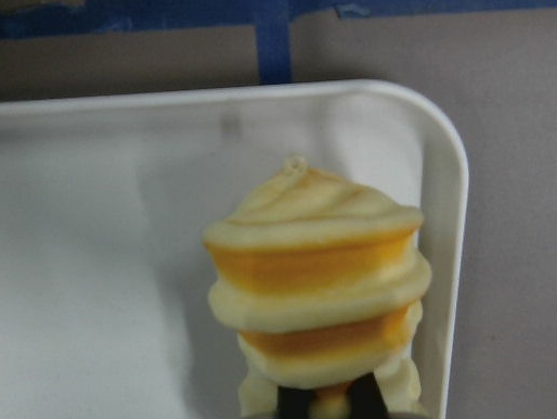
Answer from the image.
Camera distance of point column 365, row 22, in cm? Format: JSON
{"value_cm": 14.7}

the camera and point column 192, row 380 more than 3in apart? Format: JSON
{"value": true}

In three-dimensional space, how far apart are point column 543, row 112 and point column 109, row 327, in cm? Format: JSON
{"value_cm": 16.4}

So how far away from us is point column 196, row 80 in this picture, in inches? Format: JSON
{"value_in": 6.0}

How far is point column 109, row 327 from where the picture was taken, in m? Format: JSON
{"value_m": 0.181}

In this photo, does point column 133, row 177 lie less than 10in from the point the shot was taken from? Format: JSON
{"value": true}

